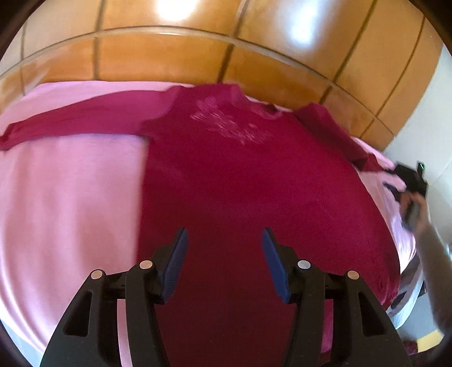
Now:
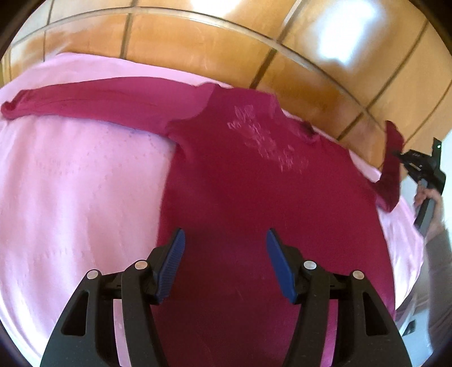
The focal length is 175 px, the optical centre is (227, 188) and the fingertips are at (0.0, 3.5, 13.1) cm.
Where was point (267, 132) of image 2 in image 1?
[228, 117]
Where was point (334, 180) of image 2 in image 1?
[301, 147]
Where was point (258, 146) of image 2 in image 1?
[220, 129]
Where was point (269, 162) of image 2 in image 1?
[232, 140]
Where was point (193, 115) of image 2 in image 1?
[162, 114]
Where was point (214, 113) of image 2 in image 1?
[180, 109]
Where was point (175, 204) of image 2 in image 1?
[155, 190]
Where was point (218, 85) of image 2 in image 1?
[182, 86]
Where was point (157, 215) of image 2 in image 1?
[140, 202]
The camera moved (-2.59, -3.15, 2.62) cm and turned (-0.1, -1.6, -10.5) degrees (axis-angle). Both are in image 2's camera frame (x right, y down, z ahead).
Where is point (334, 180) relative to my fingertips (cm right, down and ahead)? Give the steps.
In image 1: (301, 147)
Lens distortion: too large to triangulate
Estimated depth: about 25.1 cm
Right of the camera: about 17.8 cm
Down from the camera: about -1.2 cm
From the fingertips = (right, down, depth) - fingertips = (17.8, -1.2, 25.1) - (0.0, 3.5, 13.1) = (17.8, -4.7, 12.0) cm
Between the fingers? no
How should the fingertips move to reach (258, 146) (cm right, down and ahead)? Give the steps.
In image 1: (220, 129)
Lens distortion: too large to triangulate
Estimated depth: about 22.1 cm
Right of the camera: about 4.1 cm
Down from the camera: about -5.5 cm
From the fingertips = (right, down, depth) - fingertips = (4.1, -5.5, 22.1) - (0.0, 3.5, 13.1) = (4.1, -9.0, 9.0) cm
Between the fingers? no
